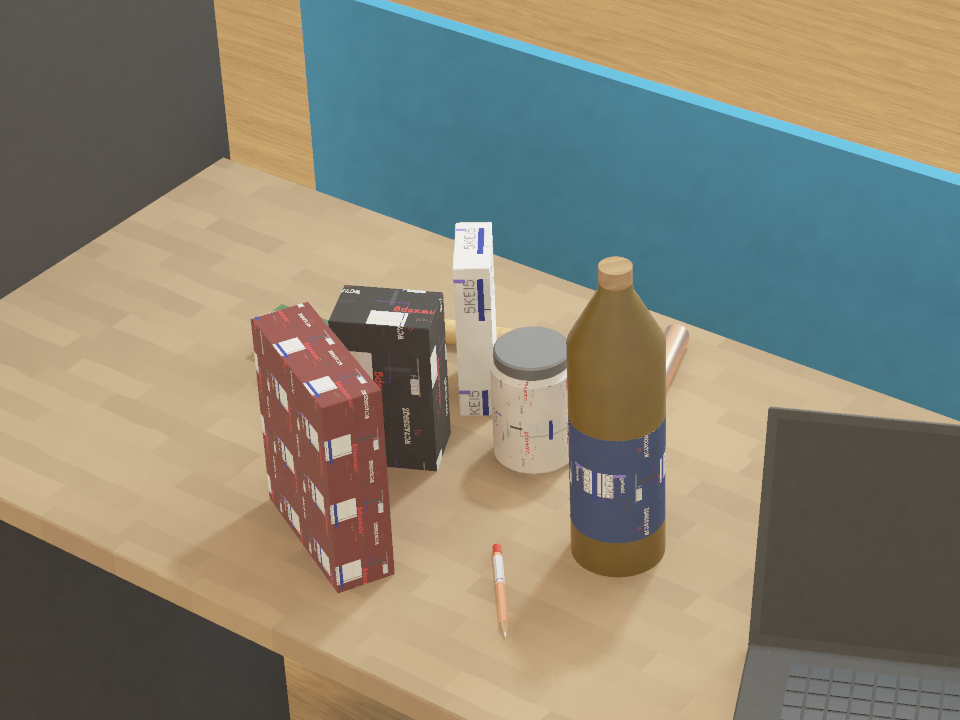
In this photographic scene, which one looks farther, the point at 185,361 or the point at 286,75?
the point at 286,75

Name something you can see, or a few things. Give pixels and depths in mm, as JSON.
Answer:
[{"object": "pencil", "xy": [500, 587], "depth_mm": 2341}, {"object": "box", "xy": [401, 366], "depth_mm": 2440}]

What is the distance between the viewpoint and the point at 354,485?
2299 millimetres

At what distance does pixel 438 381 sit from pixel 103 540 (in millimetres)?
353

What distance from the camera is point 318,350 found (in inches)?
91.01

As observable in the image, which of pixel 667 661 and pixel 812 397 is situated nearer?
pixel 667 661

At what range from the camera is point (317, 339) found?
2326mm

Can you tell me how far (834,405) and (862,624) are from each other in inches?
15.10

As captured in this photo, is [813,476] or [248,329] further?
[248,329]

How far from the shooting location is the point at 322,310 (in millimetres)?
2750

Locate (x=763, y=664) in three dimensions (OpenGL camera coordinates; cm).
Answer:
(24.7, -26.5, -223.4)

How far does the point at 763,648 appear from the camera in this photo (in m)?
2.252

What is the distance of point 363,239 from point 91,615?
0.607 meters

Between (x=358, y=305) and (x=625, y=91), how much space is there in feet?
1.778

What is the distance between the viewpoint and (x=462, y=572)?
7.789 ft

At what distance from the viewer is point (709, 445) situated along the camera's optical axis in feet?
8.276

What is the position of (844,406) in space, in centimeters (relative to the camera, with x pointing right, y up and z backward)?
(36.5, -4.7, -256.8)

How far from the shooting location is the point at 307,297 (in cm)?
277.3
